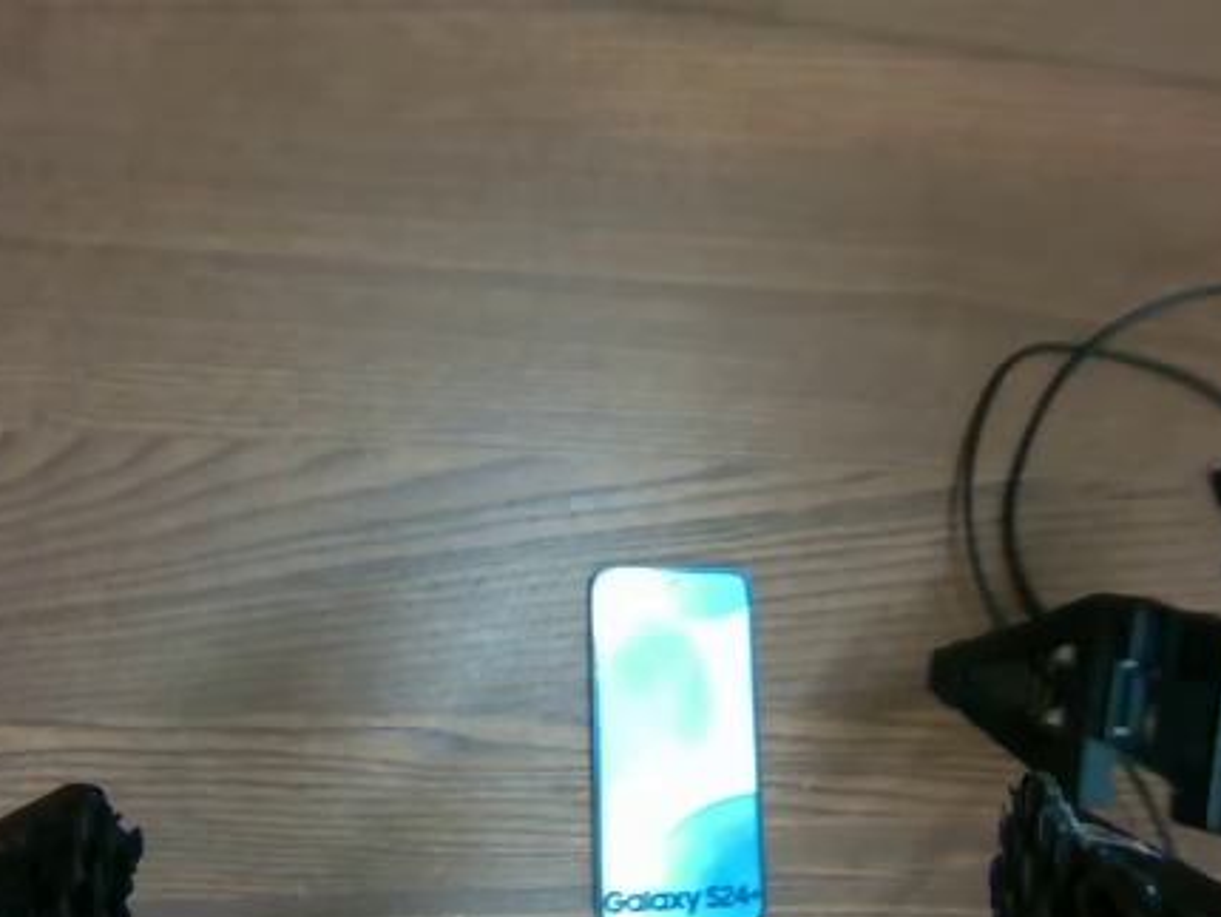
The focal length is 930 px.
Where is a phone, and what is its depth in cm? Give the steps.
Location: (674, 722)
Opposite edges: (595, 752), (756, 746)
Apparent span = sqrt((756 - 595)^2 + (752 - 746)^2) = 161 px
Physical span ≈ 7.5 cm
Distance from the camera = focal length * physical span / apparent span = 930 * 7.5 / 161 = 43.3 cm
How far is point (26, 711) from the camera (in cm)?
37.3
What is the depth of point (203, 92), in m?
0.440
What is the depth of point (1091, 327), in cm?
51.2
